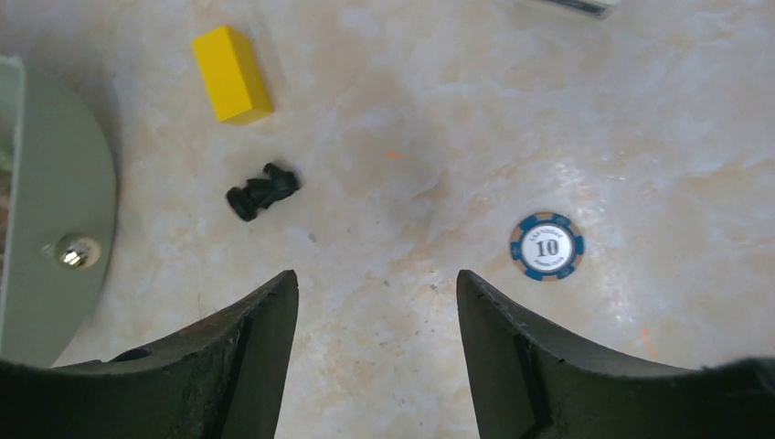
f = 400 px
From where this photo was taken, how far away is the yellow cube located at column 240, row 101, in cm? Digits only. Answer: 22.7
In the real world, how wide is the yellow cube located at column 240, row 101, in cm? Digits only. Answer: 3.3
